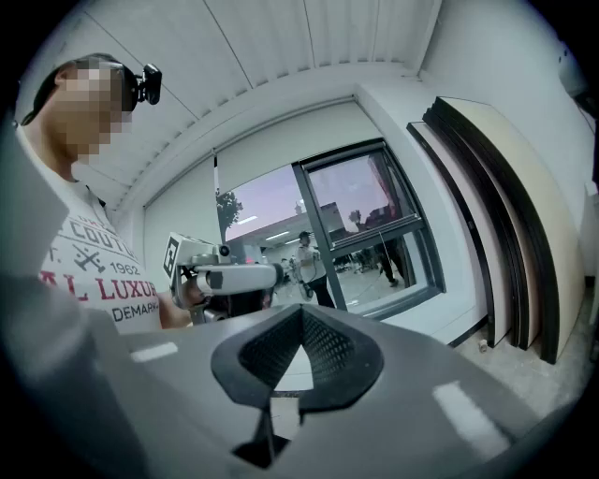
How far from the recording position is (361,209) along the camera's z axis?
1.118 metres

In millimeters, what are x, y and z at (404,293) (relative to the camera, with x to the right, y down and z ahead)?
(1013, 557, 1162)

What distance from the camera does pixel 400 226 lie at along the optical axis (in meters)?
1.018

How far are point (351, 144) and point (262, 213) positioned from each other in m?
1.038

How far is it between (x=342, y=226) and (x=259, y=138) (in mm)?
1216

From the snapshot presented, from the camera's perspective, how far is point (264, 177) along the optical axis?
1239mm

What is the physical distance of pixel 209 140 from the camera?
3.999ft

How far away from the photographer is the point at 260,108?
1.107 metres

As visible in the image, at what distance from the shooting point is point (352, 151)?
1.124m

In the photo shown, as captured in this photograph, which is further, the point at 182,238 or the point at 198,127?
the point at 198,127

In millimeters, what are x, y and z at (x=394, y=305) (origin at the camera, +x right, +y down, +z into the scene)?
(794, 590, 1020)

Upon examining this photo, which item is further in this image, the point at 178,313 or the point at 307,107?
the point at 307,107

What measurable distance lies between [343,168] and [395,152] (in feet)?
1.688

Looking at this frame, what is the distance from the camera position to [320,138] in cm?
114.6

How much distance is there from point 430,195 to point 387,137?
68.4 cm

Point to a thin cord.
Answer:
[216, 193]

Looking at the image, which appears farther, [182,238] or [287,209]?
[287,209]

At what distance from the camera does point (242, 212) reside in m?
1.330
